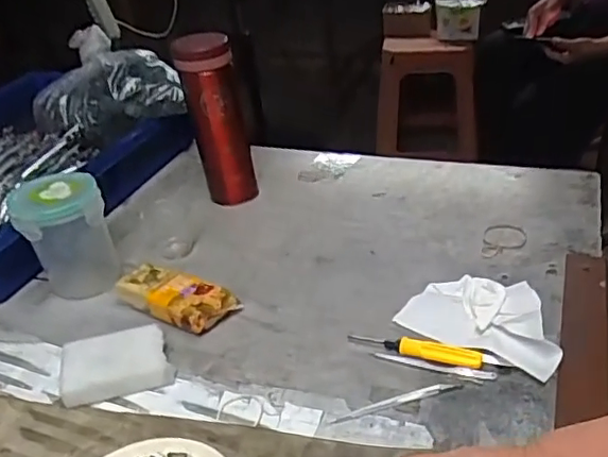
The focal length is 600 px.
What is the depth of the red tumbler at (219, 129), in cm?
69.3
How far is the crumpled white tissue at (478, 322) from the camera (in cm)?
54.2
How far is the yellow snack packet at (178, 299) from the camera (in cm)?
57.6
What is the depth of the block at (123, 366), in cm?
51.2
